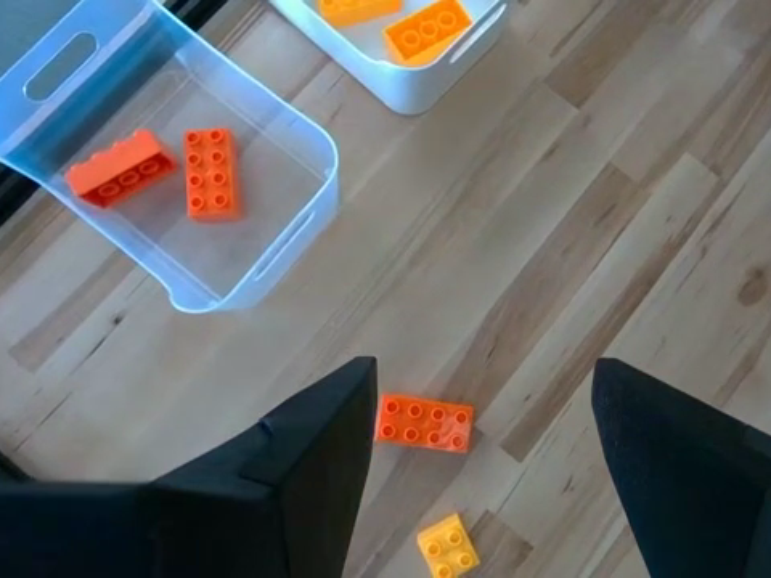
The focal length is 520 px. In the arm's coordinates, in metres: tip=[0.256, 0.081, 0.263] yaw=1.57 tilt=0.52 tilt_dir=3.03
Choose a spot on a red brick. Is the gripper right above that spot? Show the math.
Red brick: pixel (423, 421)
Spot straight below the gripper: (440, 385)
Error right in the picture ≈ -0.013 m
Error up in the picture ≈ -0.024 m
Picture right, in the arm's axes = (cos(yaw), sin(yaw)) = (cos(1.57), sin(1.57)) = (0.001, 1.000)
Picture up, in the arm's axes = (-sin(yaw), cos(yaw)) = (-1.000, 0.001)
Move = error right × picture right + error up × picture up = -0.013 × (0.001, 1.000) + (-0.024) × (-1.000, 0.001) = (0.024, -0.013) m
Goal = tip + move = (0.256, 0.081) + (0.024, -0.013) = (0.280, 0.068) m
Length of the move = √(0.024² + (-0.013)²) = 0.027 m
Lined up (within 0.02 m)? 0.027 ≥ 0.02, so no
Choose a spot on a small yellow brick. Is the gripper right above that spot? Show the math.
Small yellow brick: pixel (447, 545)
Spot straight below the gripper: (440, 385)
Error right in the picture ≈ 0.004 m
Error up in the picture ≈ -0.107 m
Picture right, in the arm's axes = (cos(yaw), sin(yaw)) = (cos(1.57), sin(1.57)) = (0.001, 1.000)
Picture up, in the arm's axes = (-sin(yaw), cos(yaw)) = (-1.000, 0.001)
Move = error right × picture right + error up × picture up = 0.004 × (0.001, 1.000) + (-0.107) × (-1.000, 0.001) = (0.107, 0.004) m
Goal = tip + move = (0.256, 0.081) + (0.107, 0.004) = (0.363, 0.085) m
Length of the move = √(0.107² + 0.004²) = 0.107 m
Lined up (within 0.02 m)? 0.107 ≥ 0.02, so no
